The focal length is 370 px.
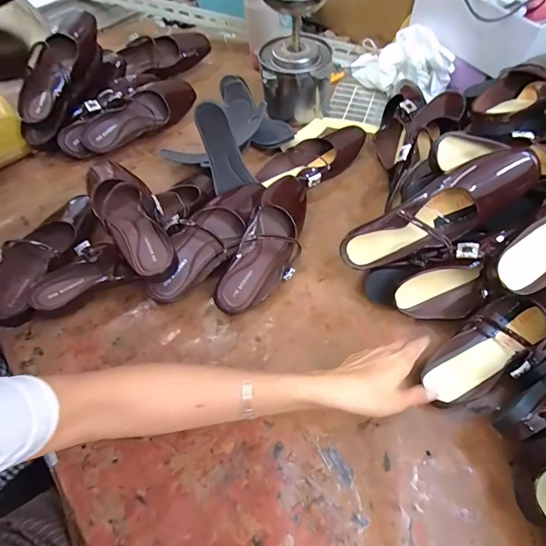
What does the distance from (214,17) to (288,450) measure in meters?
0.989

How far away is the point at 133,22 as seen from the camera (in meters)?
1.090

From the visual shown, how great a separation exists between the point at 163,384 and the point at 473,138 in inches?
17.84

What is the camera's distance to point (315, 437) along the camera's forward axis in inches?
16.71

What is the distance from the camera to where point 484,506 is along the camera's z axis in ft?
1.202

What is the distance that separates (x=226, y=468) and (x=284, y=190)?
0.424m

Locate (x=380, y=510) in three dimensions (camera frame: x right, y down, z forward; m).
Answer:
(0.115, 0.255, 0.374)

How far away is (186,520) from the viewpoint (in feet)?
1.281

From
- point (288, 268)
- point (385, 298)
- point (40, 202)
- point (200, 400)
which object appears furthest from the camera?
point (40, 202)

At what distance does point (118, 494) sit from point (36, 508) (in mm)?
161

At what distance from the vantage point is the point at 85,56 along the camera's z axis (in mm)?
774

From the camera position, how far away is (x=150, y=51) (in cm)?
87.3

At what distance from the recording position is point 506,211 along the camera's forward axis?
1.453ft

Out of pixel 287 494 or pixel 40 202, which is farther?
pixel 40 202

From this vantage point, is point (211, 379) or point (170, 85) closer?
point (211, 379)

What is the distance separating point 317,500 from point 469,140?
46.2 cm

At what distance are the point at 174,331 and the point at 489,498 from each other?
0.437 meters

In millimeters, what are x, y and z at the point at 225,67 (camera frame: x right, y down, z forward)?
(-110, -493, 930)

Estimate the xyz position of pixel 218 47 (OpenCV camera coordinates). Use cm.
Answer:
(-13.6, -58.1, 100.2)

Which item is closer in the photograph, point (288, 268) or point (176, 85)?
point (288, 268)

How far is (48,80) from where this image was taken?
0.780 meters

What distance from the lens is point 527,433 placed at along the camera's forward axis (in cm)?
33.3

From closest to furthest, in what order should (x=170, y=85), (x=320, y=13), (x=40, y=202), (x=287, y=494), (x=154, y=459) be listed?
1. (x=287, y=494)
2. (x=154, y=459)
3. (x=40, y=202)
4. (x=170, y=85)
5. (x=320, y=13)
